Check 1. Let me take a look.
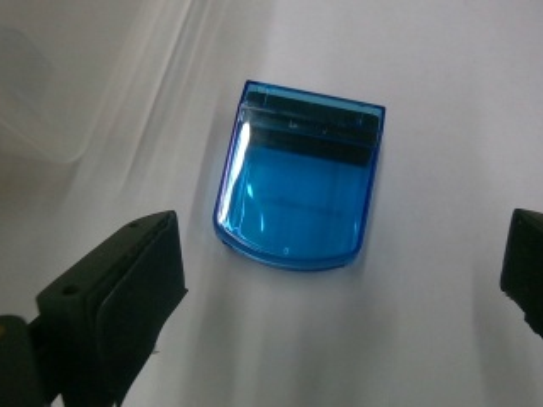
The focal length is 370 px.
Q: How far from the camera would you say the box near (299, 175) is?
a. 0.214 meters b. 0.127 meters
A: b. 0.127 meters
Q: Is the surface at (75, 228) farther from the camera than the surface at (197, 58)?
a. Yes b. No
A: b. No
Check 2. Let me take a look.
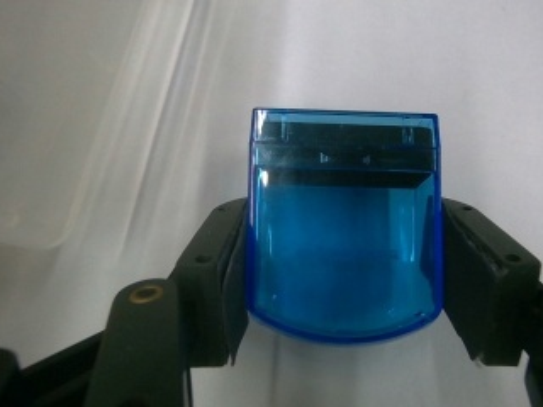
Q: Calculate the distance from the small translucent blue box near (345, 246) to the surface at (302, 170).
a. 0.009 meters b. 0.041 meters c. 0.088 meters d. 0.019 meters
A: d. 0.019 meters
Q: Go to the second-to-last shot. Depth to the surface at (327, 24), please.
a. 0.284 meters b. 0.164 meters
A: b. 0.164 meters
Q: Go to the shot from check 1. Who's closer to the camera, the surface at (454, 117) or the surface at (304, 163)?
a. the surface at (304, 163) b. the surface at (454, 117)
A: a. the surface at (304, 163)
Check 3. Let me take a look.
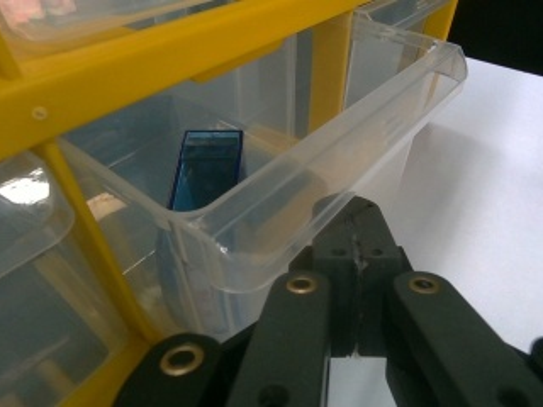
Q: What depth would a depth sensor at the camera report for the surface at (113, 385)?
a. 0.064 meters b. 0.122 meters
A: b. 0.122 meters
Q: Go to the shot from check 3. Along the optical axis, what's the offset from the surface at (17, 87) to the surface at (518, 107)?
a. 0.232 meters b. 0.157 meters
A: a. 0.232 meters
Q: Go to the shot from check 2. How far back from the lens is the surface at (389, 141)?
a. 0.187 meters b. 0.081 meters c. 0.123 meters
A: b. 0.081 meters
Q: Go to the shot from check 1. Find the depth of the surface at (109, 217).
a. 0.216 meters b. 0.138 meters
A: b. 0.138 meters
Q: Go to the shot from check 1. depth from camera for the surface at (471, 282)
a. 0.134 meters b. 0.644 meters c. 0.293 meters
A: a. 0.134 meters
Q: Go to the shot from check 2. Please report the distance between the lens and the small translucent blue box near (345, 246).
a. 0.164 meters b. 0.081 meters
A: b. 0.081 meters
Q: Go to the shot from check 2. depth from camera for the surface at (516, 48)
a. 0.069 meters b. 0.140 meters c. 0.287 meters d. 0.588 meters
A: b. 0.140 meters
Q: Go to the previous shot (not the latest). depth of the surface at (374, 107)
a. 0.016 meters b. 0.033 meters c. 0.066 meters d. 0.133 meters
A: d. 0.133 meters
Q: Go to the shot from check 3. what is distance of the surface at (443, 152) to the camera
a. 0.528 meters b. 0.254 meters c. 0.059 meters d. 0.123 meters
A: b. 0.254 meters
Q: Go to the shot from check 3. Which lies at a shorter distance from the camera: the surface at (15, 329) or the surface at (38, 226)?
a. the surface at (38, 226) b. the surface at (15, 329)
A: a. the surface at (38, 226)
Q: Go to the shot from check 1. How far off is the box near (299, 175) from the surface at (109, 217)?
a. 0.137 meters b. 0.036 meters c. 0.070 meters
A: c. 0.070 meters
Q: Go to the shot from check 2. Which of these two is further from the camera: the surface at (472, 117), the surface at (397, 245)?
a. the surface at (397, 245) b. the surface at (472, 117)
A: b. the surface at (472, 117)
